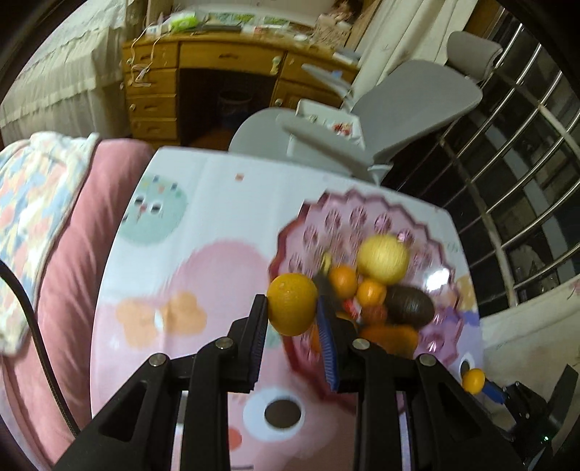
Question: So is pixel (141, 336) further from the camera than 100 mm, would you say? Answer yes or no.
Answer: Yes

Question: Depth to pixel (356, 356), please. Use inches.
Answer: 2.8 in

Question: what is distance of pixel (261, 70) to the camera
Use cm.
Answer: 77.7 cm

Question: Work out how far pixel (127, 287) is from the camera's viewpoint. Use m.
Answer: 0.209 m

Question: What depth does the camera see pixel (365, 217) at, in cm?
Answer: 29.4 cm

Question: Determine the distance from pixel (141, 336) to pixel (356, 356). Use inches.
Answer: 9.0 in

